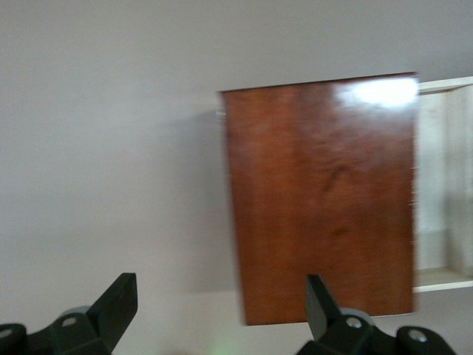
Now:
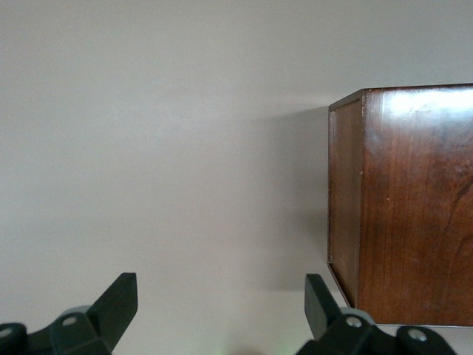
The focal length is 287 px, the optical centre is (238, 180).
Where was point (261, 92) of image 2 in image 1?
[162, 95]
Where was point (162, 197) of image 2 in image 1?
[76, 206]
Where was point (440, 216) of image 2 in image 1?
[309, 213]
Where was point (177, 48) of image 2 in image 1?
[73, 55]
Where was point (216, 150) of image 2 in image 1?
[123, 156]
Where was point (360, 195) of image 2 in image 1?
[230, 198]
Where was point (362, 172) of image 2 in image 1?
[228, 175]
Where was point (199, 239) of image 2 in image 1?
[117, 246]
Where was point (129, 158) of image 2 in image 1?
[38, 170]
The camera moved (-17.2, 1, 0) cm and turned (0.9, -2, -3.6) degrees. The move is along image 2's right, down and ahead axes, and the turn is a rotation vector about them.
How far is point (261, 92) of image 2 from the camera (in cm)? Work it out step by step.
Same point in image 1: (162, 95)
Lens distortion: small
Without the rotation = (162, 95) rotated by (-0.9, 2, 3.6) degrees = (178, 96)
Parallax in x = 178 - 261 = -83 px
Pixels from centre = 178 - 238 = -60 px
Depth = (focal length * move right - pixels from centre * move ahead) / parallax = (287 * (-17.2) - (-60) * 0) / (-83) = (-4936.4 - 0) / (-83) = -4936.4 / (-83) = 59.5 cm
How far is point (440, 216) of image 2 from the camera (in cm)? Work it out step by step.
Same point in image 1: (309, 213)
Lens distortion: small
Without the rotation = (309, 213) rotated by (-0.9, 2, 3.6) degrees = (317, 223)
Parallax in x = 317 - 440 = -123 px
Pixels from centre = 317 - 238 = 79 px
Depth = (focal length * move right - pixels from centre * move ahead) / parallax = (287 * (-17.2) - 79 * 0) / (-123) = (-4936.4 - 0) / (-123) = -4936.4 / (-123) = 40.1 cm
